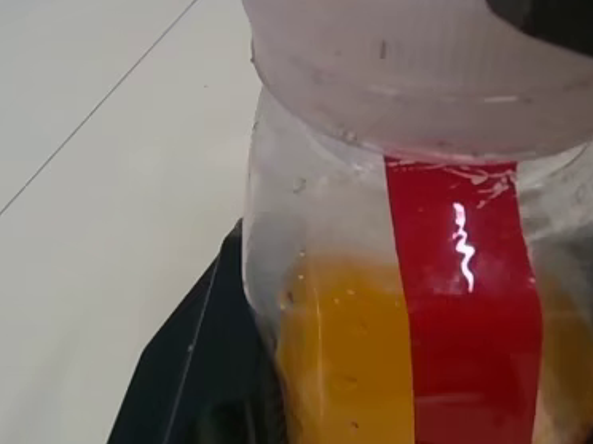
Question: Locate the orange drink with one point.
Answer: (x=335, y=408)

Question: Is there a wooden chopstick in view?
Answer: No

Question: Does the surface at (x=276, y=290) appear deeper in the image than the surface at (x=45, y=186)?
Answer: No

